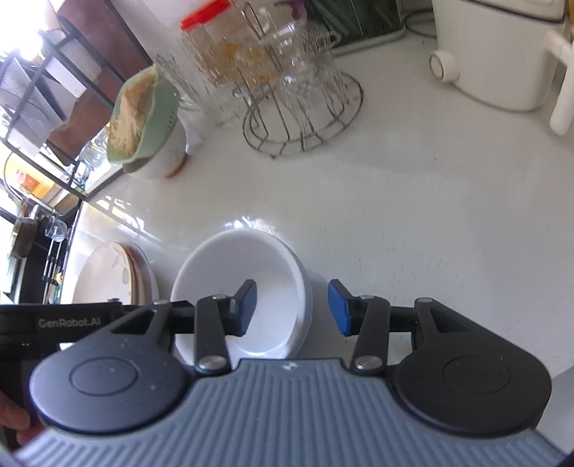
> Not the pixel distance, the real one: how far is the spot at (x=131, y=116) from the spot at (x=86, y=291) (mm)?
Close to 264 mm.
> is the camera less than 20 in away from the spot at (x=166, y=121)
Yes.
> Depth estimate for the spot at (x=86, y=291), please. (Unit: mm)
About 301 mm from the camera.
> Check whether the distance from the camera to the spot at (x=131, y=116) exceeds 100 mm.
Yes.
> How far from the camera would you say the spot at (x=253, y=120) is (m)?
Maybe 0.355 m.
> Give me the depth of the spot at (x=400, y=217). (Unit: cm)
Roughly 21.8 cm.
